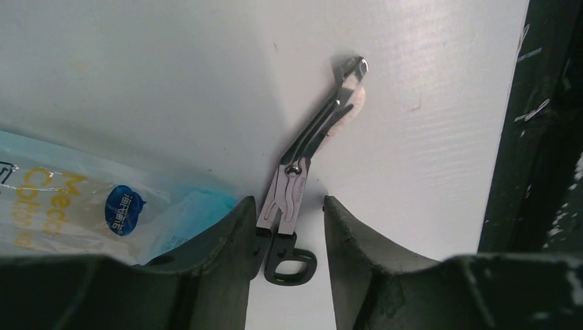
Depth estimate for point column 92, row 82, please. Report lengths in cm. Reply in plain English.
11.0 cm.

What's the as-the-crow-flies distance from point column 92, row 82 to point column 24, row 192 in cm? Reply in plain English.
Approximately 5.2 cm.

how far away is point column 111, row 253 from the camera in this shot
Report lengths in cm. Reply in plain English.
Approximately 15.4 cm.

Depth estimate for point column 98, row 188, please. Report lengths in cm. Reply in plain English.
Roughly 12.9 cm from the viewpoint.

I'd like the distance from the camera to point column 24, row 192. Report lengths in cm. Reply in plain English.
11.6 cm.

